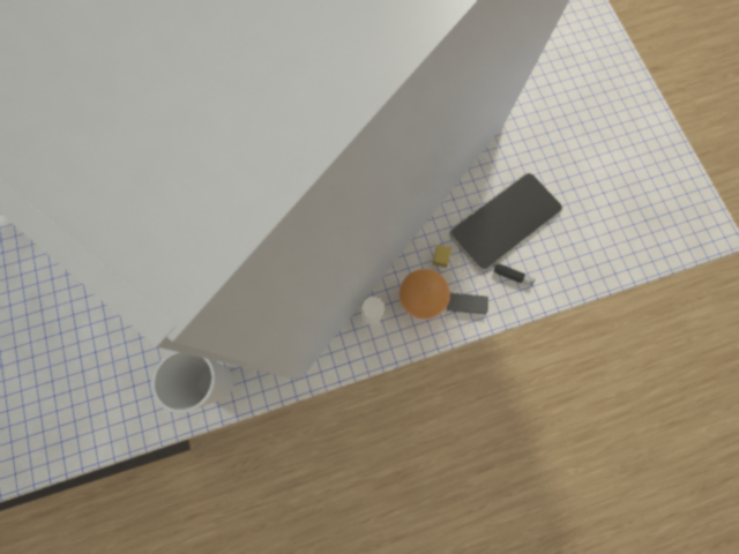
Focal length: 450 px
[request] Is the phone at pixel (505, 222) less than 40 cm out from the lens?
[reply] No
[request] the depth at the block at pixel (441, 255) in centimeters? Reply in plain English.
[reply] Its depth is about 62 cm.
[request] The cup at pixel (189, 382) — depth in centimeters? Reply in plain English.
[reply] Depth: 55 cm.
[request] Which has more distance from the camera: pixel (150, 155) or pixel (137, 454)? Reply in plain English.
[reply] pixel (137, 454)
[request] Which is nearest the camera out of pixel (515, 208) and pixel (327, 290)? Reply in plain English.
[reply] Pixel (327, 290), it seems.
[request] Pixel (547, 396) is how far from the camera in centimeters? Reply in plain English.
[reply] That's 132 cm.
